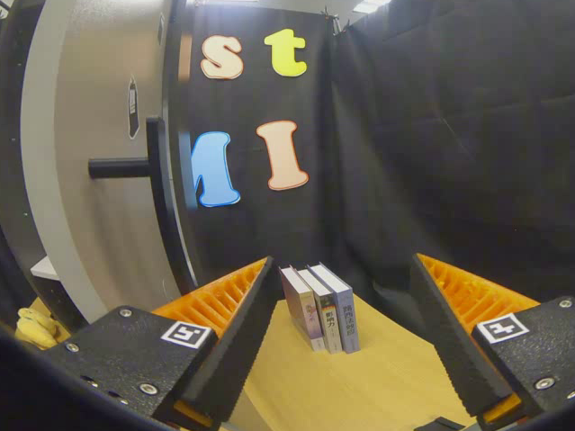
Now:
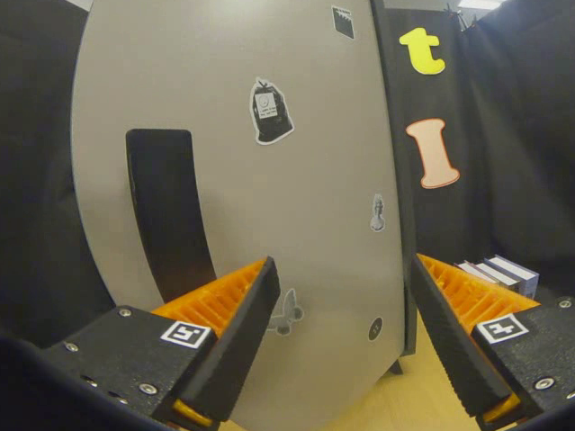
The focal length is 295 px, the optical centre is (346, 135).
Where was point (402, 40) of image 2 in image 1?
[267, 40]
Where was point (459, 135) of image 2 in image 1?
[312, 138]
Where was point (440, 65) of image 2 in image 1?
[301, 67]
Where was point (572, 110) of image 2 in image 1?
[424, 119]
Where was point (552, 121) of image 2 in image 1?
[402, 129]
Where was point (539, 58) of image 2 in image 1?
[398, 66]
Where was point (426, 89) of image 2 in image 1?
[284, 91]
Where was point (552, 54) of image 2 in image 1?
[411, 63]
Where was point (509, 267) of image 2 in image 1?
[327, 277]
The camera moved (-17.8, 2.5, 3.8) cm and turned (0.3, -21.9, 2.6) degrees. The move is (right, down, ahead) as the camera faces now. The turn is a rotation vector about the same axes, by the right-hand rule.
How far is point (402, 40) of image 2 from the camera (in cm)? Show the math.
Match in image 1: (267, 40)
Lens distortion: too large to triangulate
Estimated depth ~ 165.2 cm
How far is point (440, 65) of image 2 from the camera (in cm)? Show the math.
Match in image 1: (301, 67)
Lens distortion: too large to triangulate
Estimated depth ~ 159.1 cm
